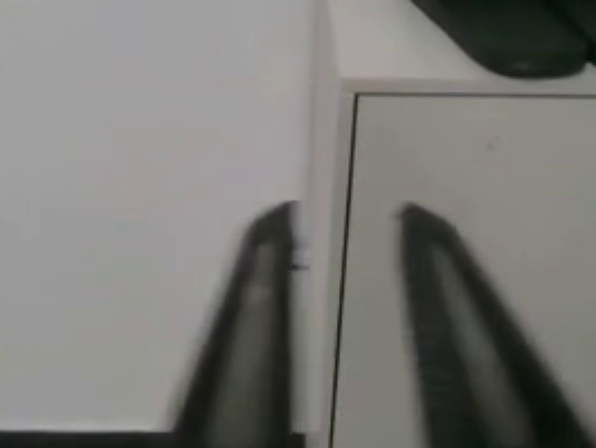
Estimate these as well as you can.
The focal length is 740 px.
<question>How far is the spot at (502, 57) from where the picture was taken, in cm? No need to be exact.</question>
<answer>Somewhere near 35 centimetres.</answer>
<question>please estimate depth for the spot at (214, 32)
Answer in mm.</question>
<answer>The camera is 579 millimetres from the spot at (214, 32).</answer>
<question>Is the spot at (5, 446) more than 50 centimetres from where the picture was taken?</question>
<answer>yes</answer>
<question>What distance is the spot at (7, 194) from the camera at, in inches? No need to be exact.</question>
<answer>About 26 inches from the camera.</answer>
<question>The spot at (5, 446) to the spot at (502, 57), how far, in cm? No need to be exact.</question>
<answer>I get 75 centimetres.</answer>
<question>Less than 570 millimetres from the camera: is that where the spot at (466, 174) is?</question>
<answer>yes</answer>
